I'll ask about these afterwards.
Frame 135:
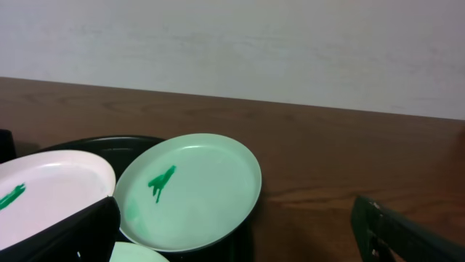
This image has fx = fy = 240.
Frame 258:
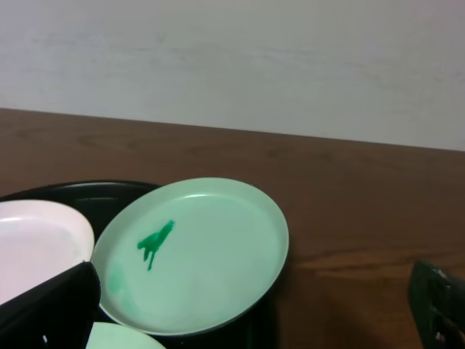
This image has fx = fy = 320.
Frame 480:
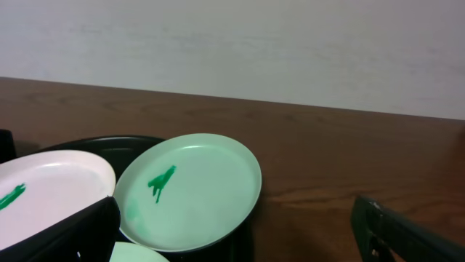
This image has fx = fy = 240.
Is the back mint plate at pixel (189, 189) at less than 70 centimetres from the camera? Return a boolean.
true

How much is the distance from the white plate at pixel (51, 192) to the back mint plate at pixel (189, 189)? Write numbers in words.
eighteen centimetres

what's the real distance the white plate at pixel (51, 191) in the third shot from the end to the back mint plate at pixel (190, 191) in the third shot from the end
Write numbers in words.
nineteen centimetres

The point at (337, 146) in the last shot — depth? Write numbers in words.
forty-four centimetres

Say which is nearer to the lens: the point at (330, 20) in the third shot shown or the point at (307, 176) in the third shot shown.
the point at (307, 176) in the third shot shown

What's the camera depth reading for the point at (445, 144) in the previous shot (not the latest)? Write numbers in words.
fifty-five centimetres

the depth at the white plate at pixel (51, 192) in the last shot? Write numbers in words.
thirty-one centimetres

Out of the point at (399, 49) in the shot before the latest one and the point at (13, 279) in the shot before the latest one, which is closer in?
the point at (13, 279) in the shot before the latest one

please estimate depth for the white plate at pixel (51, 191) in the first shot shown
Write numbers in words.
thirty-one centimetres

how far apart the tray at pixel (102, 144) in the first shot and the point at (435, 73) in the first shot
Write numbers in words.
sixty-eight centimetres

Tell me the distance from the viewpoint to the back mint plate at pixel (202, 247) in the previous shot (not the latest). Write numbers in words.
thirty-one centimetres

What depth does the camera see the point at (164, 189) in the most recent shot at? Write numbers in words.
thirty-one centimetres

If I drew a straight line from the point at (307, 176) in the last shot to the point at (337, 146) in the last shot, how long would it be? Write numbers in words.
twelve centimetres

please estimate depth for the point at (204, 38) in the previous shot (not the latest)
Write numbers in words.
fifty-three centimetres

